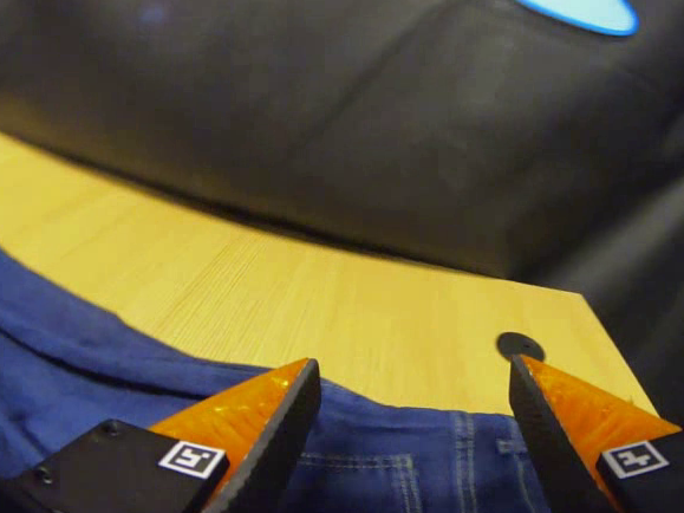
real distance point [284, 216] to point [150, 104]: 22.6 centimetres
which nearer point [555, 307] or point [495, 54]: Point [495, 54]
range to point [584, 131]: 34.8 centimetres
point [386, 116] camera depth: 35.9 centimetres
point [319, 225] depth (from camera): 44.4 centimetres
